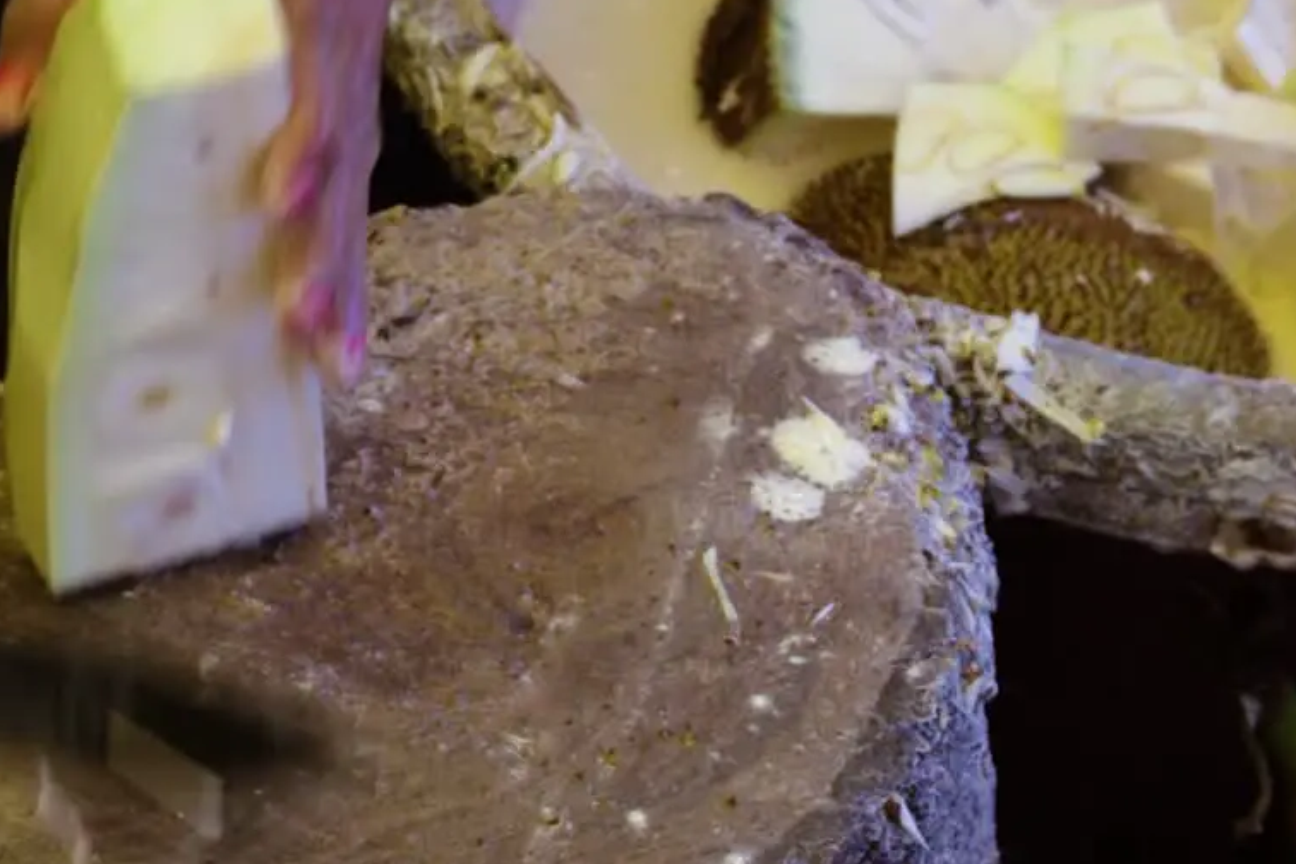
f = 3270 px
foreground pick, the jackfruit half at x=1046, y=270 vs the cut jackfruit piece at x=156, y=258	the cut jackfruit piece
